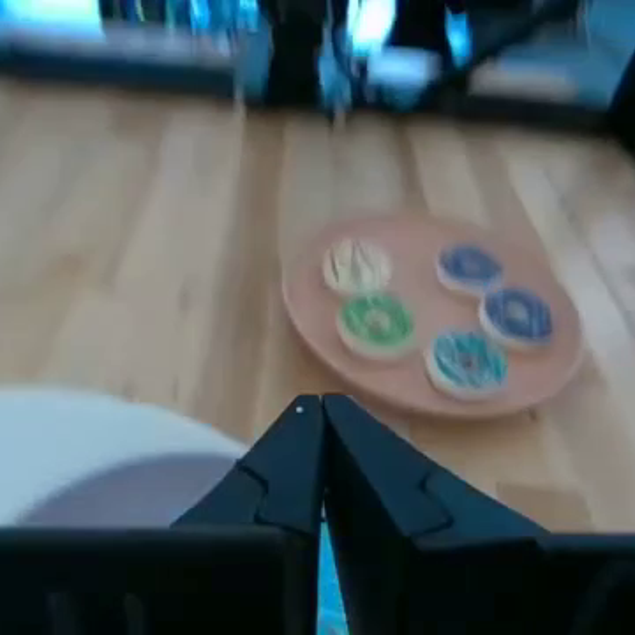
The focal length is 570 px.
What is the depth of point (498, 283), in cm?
40.7
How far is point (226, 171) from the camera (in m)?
0.517
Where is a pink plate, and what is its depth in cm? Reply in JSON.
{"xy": [415, 237], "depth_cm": 43.8}
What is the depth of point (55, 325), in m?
0.366
